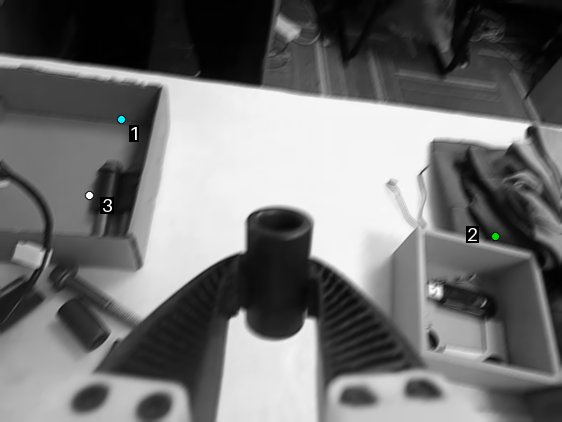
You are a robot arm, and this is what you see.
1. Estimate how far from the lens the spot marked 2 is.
34.3 centimetres.
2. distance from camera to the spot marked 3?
32.7 centimetres.
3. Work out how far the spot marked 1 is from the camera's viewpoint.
36.9 centimetres.
